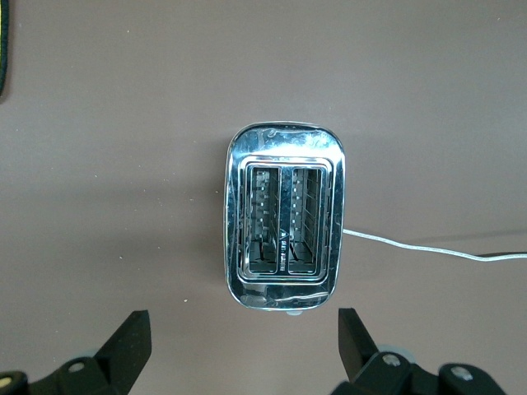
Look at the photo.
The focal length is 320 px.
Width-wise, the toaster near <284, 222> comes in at 0.155 m.
